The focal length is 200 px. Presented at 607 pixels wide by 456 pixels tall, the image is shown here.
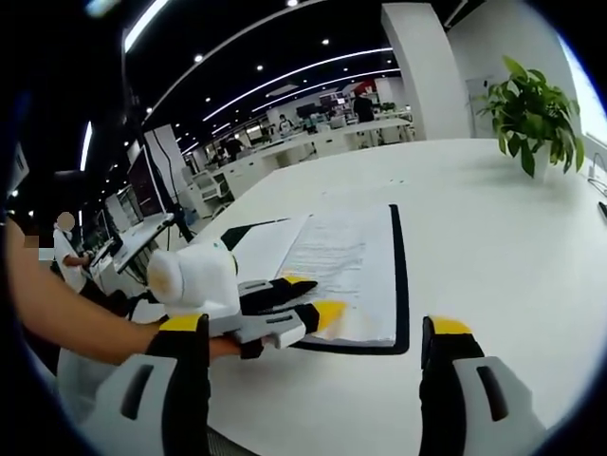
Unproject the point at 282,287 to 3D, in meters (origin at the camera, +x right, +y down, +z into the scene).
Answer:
(-0.036, 0.065, 0.235)

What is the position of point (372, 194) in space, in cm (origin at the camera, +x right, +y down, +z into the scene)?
(15.4, -10.0, 48.7)

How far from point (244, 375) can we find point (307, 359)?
83 millimetres

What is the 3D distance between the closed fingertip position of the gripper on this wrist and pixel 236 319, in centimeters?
6.7

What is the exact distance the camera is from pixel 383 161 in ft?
2.31

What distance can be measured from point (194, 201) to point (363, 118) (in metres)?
3.86

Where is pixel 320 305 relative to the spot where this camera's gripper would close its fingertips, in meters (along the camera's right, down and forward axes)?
(0.005, 0.017, 0.086)

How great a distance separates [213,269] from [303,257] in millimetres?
212

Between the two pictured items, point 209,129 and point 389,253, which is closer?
point 389,253

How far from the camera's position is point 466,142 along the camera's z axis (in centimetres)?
69.6

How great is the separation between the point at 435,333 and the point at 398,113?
17.356 feet

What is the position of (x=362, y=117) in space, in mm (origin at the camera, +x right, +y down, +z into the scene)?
(1121, -2545, 3766)

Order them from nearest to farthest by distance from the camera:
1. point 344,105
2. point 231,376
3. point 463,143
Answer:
1. point 231,376
2. point 463,143
3. point 344,105

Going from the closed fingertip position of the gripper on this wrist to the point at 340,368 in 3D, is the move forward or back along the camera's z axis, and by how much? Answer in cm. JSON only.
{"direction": "forward", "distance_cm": 4.5}

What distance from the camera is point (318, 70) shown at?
184.04 inches

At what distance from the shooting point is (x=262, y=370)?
19.0 cm

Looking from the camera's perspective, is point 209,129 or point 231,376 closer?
point 231,376

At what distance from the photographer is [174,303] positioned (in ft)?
0.37

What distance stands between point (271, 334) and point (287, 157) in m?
3.43

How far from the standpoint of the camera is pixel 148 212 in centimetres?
57.4

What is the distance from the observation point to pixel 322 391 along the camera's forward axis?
153 mm

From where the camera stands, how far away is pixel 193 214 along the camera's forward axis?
3.62 meters

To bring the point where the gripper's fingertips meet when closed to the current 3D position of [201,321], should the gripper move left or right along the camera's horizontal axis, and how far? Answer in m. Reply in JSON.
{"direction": "left", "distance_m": 0.061}

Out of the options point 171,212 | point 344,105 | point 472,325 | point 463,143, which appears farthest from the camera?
point 344,105

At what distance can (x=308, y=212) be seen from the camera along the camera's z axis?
0.51 m

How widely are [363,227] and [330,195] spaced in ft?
0.76

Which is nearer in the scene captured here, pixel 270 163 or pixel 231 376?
pixel 231 376
